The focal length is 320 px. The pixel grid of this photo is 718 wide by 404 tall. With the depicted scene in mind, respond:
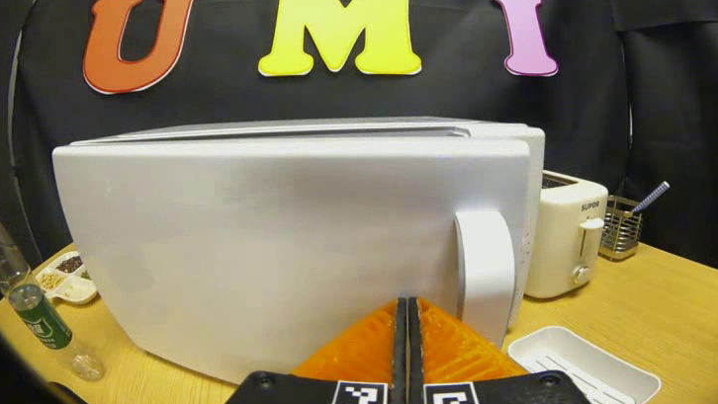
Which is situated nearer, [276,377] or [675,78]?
[276,377]

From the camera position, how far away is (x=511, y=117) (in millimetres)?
682

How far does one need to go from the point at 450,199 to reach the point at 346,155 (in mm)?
54

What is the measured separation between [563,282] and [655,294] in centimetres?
15.6

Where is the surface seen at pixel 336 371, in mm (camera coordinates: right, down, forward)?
(-10, 65, 92)

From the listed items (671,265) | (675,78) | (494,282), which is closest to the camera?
(494,282)

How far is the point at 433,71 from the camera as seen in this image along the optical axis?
2.076 ft

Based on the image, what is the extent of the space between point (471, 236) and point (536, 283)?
27.0cm

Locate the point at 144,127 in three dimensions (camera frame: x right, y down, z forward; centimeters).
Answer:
(-47.6, -15.6, 55.5)

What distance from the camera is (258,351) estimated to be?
0.575ft

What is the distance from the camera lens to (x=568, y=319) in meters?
0.288

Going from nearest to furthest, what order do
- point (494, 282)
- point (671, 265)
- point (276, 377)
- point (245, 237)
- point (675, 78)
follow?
point (276, 377) < point (494, 282) < point (245, 237) < point (671, 265) < point (675, 78)

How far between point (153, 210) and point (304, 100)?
0.527 metres

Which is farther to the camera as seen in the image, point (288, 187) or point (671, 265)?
point (671, 265)

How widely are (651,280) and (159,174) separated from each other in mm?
570

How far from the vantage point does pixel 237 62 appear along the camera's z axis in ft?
1.860

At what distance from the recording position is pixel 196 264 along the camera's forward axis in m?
0.156

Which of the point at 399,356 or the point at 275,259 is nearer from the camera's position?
the point at 399,356

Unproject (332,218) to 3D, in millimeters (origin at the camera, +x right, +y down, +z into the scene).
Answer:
(-12, 9, 147)

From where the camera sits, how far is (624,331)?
23.2 cm

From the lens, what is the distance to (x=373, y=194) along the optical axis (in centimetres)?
14.4

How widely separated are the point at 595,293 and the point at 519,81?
0.605 meters

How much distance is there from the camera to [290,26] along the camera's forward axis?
0.566 meters
